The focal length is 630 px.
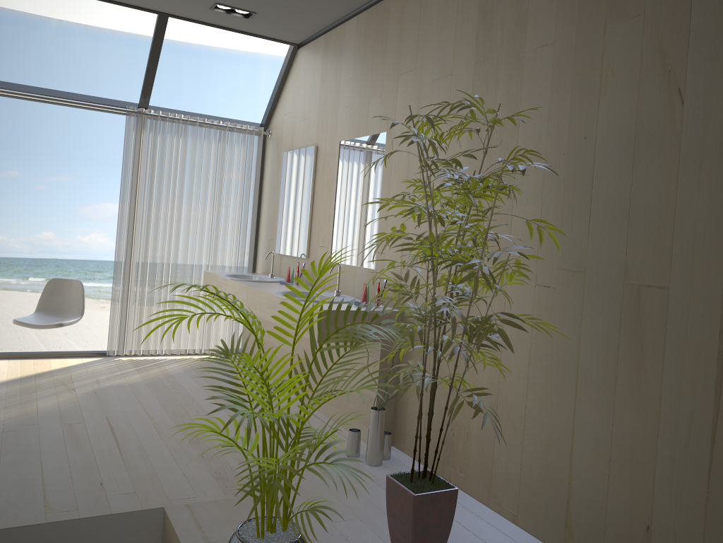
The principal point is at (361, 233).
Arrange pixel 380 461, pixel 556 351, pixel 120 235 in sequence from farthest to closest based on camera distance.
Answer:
1. pixel 120 235
2. pixel 380 461
3. pixel 556 351

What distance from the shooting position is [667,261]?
215cm

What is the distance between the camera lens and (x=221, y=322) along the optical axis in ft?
18.5

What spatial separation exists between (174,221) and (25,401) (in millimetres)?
1951

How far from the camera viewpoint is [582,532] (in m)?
2.38

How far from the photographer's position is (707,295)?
2.02 metres

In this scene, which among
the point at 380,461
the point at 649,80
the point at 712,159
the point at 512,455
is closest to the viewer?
the point at 712,159

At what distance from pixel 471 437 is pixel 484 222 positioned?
103 centimetres

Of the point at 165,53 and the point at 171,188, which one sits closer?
the point at 171,188

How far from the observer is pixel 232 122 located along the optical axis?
571 cm

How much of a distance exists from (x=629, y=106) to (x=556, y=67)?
447 millimetres

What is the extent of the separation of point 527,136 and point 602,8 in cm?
60

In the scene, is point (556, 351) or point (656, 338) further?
point (556, 351)

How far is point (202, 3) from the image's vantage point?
4493mm

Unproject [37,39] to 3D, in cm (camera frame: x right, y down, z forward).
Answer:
(-726, -435, 1398)

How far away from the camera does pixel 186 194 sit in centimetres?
545

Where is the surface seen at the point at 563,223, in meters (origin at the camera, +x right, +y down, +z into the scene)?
(0.83, -0.04, 2.58)

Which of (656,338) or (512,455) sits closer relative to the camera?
(656,338)

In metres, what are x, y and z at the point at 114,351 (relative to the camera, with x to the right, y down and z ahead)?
(-2.04, 0.97, 5.17)

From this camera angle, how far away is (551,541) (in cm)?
251

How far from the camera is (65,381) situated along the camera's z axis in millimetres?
4395

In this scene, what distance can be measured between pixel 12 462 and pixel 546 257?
262cm

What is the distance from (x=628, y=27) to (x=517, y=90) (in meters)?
0.60
